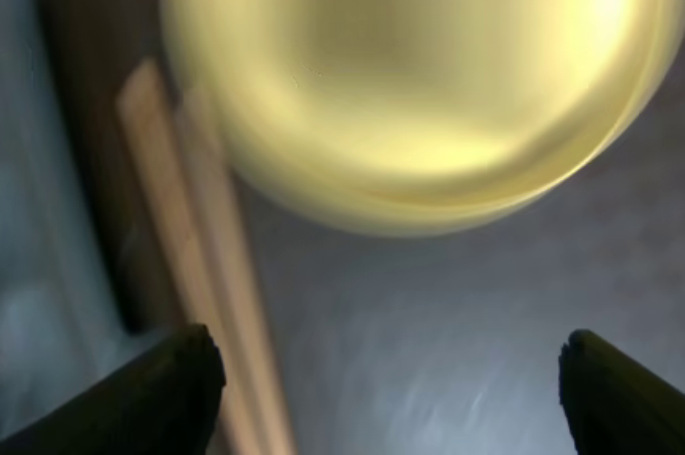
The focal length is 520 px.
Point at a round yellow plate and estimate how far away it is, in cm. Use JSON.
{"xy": [423, 30], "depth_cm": 20.9}
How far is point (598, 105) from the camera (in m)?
0.200
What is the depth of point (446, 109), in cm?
20.9
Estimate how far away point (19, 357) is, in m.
0.219
